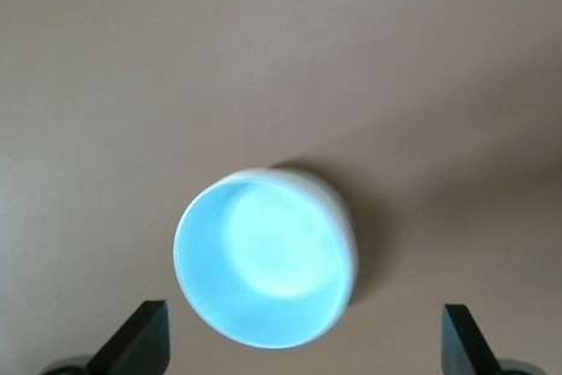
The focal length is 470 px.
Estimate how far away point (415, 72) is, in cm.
31.4
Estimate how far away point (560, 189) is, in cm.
30.8
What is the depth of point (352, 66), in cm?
32.3
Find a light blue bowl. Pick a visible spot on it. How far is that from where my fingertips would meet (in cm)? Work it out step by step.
Where the fingertips would meet: at (309, 313), depth ~ 16.4 cm
Light blue bowl: at (266, 246), depth ~ 34.1 cm
Ahead = object depth - fingertip depth = 34.1 - 16.4 = 17.7 cm
Right of the fingertips ~ -4.3 cm
Down from the fingertips ~ 1.6 cm
Distance = sqrt(ahead**2 + right**2 + down**2) = sqrt(17.7**2 + (-4.3)**2 + 1.6**2) = 18.3 cm
